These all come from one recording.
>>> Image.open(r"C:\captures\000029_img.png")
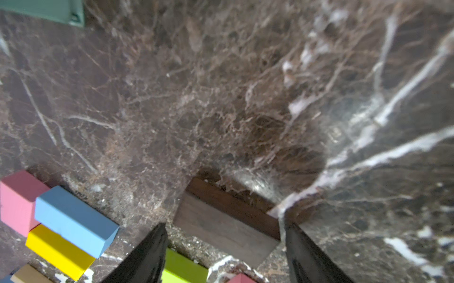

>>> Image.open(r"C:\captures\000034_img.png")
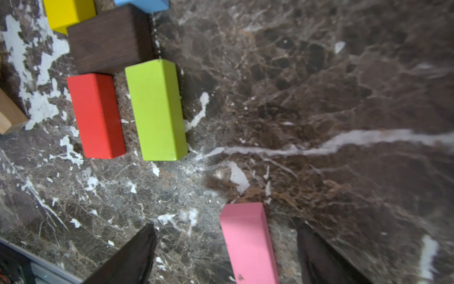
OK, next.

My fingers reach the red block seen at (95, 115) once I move 3.9 inches left, 2.0 inches up and 2.1 inches forward.
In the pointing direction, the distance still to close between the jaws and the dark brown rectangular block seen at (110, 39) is 2.2 inches.
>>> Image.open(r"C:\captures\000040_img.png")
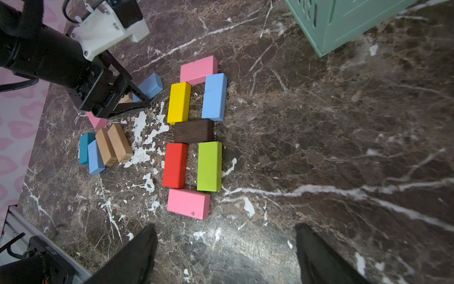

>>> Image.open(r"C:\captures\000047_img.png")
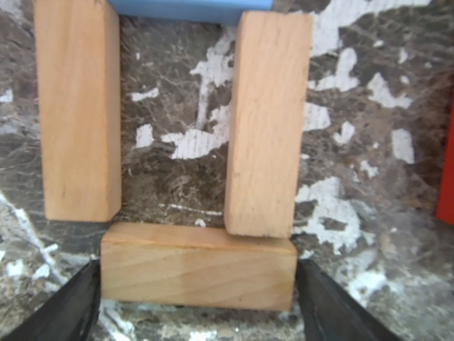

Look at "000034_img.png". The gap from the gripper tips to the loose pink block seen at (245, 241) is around 0.8 inches.
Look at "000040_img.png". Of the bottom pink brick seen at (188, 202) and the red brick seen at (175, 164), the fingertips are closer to the bottom pink brick.
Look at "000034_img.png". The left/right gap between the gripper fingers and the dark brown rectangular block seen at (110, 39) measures 2.9 inches left.
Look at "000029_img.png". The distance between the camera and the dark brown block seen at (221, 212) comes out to 3.4 inches.
